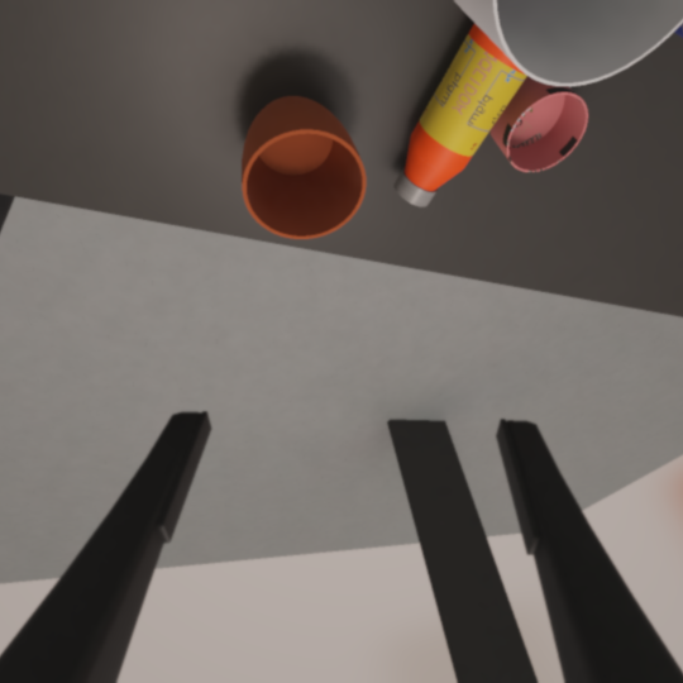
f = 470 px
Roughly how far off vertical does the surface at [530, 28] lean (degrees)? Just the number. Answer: 0
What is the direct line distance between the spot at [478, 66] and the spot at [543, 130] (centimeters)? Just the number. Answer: 10.4
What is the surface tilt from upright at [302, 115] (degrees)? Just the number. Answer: 3
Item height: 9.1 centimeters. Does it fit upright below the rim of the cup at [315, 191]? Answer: No.
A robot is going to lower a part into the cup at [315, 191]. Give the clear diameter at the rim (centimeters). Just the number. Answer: 7.1
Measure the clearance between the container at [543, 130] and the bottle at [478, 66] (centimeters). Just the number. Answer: 0.9
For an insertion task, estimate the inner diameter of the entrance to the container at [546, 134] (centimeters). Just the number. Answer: 5.4
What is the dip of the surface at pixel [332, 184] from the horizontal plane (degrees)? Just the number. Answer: 79
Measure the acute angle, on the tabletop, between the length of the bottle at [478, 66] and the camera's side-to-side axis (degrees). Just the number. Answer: 65
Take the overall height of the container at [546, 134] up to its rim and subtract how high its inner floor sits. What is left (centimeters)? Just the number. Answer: 3.1
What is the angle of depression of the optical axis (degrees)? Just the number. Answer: 38
